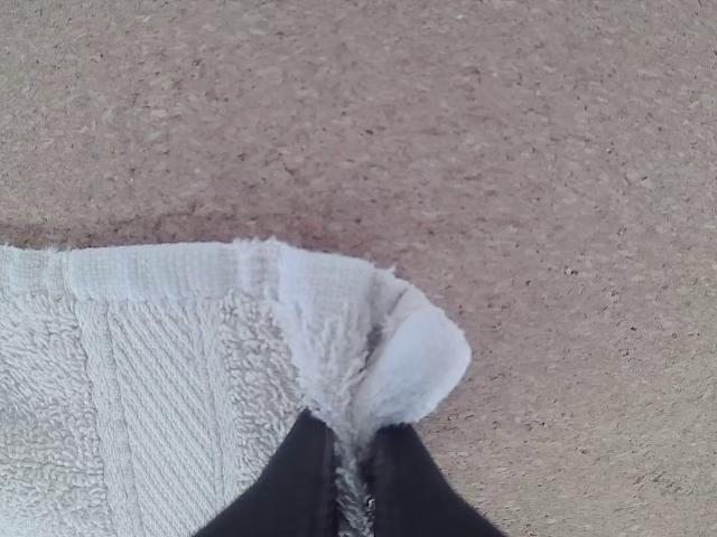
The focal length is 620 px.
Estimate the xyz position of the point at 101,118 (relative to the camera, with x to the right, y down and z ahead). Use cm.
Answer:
(-4.4, -2.7, 9.0)

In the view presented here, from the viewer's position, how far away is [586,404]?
0.101m

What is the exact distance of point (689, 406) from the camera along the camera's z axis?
0.102 meters

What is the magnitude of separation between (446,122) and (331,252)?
1.05 inches

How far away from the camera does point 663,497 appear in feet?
0.350

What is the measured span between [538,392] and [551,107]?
0.047 m

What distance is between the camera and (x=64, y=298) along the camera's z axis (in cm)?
9.4

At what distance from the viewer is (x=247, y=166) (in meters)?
0.092

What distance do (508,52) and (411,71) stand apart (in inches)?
0.62

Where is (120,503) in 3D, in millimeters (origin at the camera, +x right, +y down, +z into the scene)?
(-48, 44, 105)

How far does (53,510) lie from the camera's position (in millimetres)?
106

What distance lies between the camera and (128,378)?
9.9 centimetres

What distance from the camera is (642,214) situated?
0.094 m

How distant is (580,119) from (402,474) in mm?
62

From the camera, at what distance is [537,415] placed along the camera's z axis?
0.101m

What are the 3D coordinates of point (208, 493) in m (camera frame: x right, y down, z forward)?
(-0.029, 0.039, 0.104)

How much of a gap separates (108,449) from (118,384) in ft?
0.049
